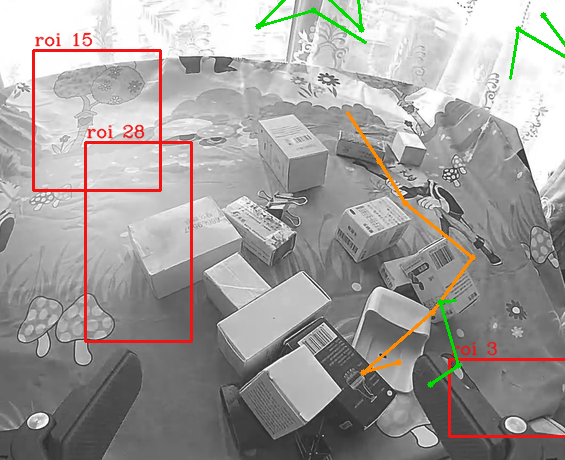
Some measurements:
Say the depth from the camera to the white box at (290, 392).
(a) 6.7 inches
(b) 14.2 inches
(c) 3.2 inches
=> (a) 6.7 inches
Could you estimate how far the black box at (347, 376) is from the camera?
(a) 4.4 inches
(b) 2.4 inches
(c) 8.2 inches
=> (c) 8.2 inches
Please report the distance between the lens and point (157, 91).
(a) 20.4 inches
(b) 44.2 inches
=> (a) 20.4 inches
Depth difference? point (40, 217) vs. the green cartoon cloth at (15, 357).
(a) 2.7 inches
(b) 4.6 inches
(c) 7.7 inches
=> (b) 4.6 inches
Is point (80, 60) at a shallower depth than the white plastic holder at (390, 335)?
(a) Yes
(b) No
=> (b) No
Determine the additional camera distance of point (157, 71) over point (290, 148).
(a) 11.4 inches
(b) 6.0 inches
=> (b) 6.0 inches
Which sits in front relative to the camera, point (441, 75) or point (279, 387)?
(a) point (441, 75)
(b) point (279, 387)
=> (b) point (279, 387)
